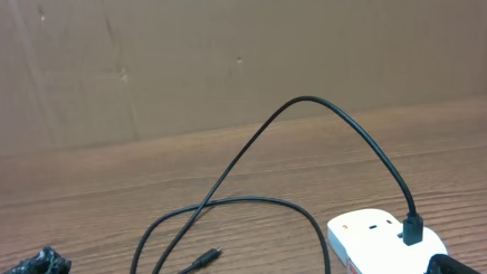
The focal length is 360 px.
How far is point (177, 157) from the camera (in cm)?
56.0
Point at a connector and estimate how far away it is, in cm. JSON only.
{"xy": [413, 227], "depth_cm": 25.7}
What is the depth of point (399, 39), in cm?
58.4
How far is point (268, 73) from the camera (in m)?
0.602
